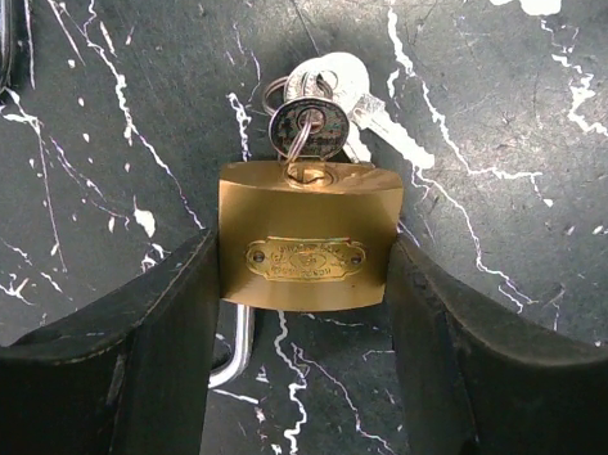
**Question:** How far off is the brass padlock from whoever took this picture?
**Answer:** Maybe 12.9 cm.

